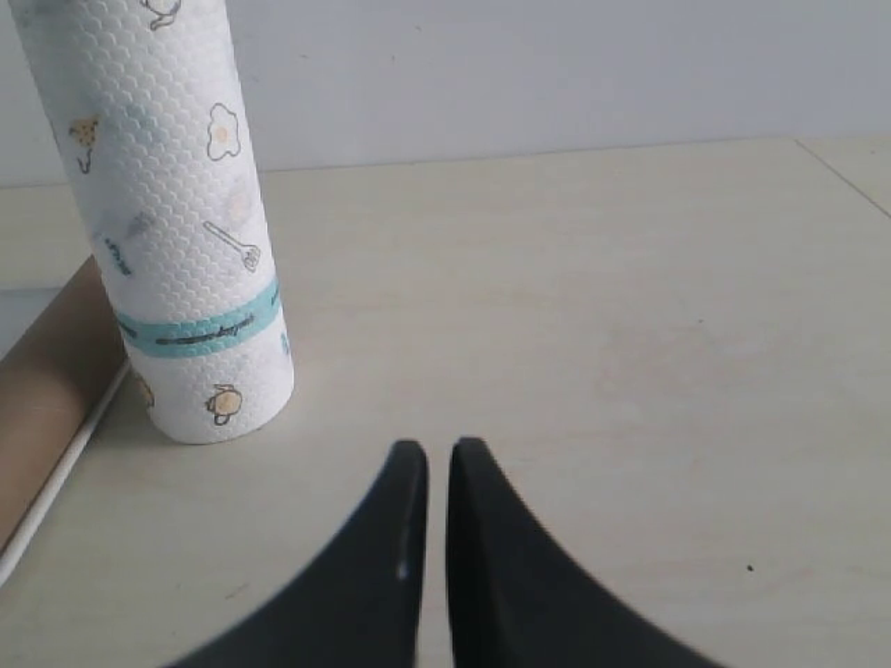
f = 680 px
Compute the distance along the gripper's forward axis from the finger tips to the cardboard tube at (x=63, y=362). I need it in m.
0.237 m
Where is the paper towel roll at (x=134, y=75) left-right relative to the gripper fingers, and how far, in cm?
left: 11.8 cm
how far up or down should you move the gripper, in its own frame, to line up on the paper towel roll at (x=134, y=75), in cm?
up: 6.1 cm
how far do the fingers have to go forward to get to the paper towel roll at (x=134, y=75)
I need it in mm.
184 mm
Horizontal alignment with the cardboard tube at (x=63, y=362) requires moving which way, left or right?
left
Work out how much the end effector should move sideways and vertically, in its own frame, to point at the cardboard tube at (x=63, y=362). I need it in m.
left: 0.200 m; down: 0.086 m
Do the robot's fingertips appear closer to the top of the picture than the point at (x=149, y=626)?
yes
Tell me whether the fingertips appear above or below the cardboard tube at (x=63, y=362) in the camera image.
below
